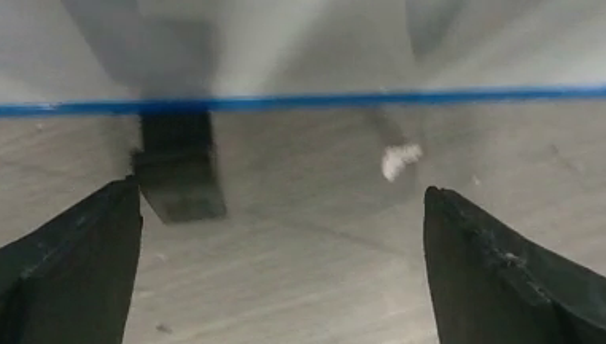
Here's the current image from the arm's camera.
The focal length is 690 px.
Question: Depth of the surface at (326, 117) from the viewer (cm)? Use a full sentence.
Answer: From where the picture was taken, the surface at (326, 117) is about 14.9 cm away.

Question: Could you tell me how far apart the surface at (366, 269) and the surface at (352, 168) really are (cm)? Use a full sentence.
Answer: The real-world distance between the surface at (366, 269) and the surface at (352, 168) is approximately 2.9 cm.

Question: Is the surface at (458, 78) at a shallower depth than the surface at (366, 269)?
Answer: Yes.

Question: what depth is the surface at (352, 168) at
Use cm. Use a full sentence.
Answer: Relative to the camera, the surface at (352, 168) sits at a depth of 15.5 cm.

